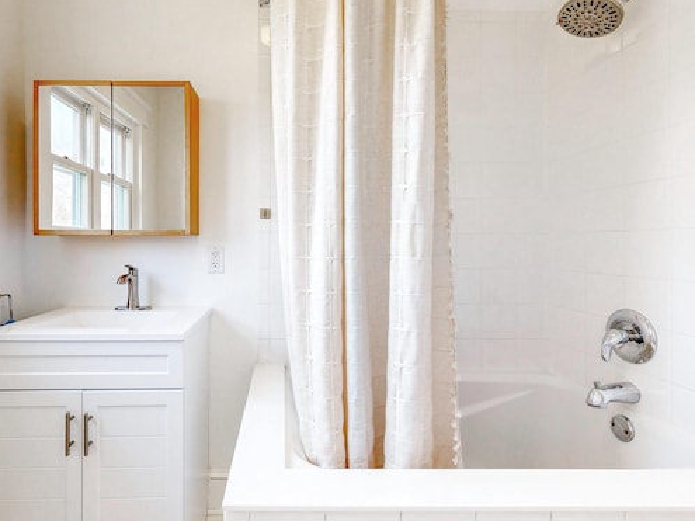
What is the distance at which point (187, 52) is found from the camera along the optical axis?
1.97m

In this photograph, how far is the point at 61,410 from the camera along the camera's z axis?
152 centimetres

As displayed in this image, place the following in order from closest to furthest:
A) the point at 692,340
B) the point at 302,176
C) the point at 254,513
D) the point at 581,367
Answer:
the point at 254,513, the point at 302,176, the point at 692,340, the point at 581,367

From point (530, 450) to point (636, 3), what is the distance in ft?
5.32

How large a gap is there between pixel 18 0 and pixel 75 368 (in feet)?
5.07

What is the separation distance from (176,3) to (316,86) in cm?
126

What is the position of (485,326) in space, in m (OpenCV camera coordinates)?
(0.59, 0.28, 2.10)

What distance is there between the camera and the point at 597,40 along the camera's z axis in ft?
5.60

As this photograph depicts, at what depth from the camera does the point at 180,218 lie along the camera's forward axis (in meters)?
1.88

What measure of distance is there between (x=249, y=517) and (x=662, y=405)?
1.26 m

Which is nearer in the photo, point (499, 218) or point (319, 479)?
point (319, 479)

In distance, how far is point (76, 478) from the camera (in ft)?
5.05

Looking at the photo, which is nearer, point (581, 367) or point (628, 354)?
point (628, 354)

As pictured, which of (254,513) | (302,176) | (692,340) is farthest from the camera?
(692,340)

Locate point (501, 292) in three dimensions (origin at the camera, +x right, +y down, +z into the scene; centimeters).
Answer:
(66, 13, 209)

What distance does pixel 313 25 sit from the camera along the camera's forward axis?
1108 millimetres

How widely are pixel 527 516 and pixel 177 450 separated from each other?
1121 millimetres

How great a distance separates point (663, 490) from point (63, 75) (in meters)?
2.39

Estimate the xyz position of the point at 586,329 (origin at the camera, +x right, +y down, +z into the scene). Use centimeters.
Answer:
(89, 25, 184)

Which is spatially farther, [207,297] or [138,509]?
[207,297]

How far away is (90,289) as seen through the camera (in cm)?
199

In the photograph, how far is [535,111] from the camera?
206 cm

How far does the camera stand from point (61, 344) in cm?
151
